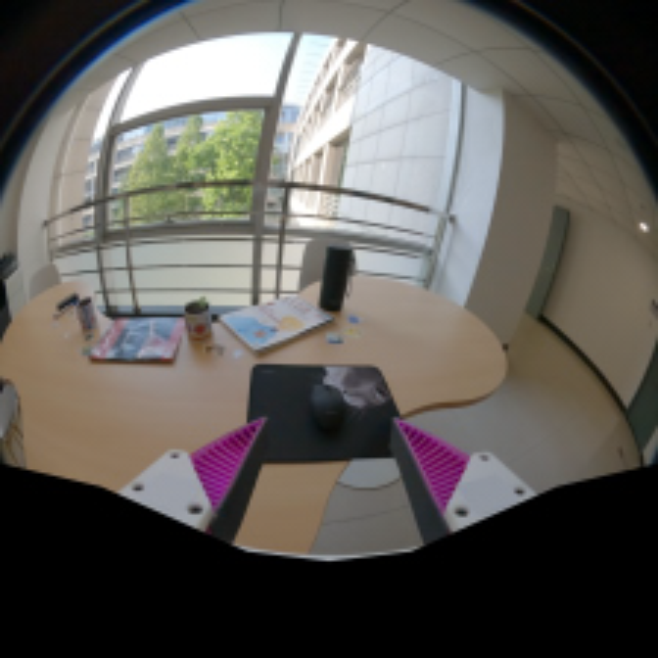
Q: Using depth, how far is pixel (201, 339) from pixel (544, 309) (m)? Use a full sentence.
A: The distance from pixel (201, 339) to pixel (544, 309) is 5.29 m.
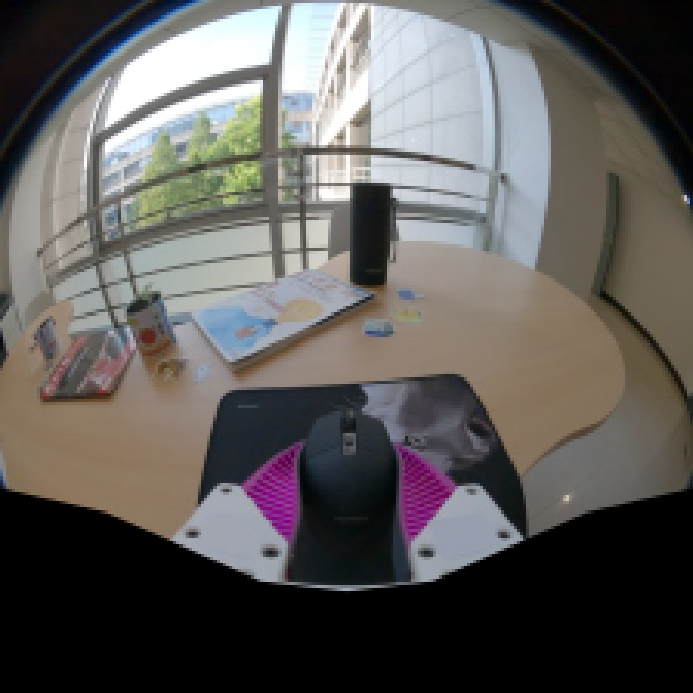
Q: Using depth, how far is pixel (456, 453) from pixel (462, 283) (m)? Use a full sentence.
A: The distance from pixel (456, 453) to pixel (462, 283) is 0.46 m.
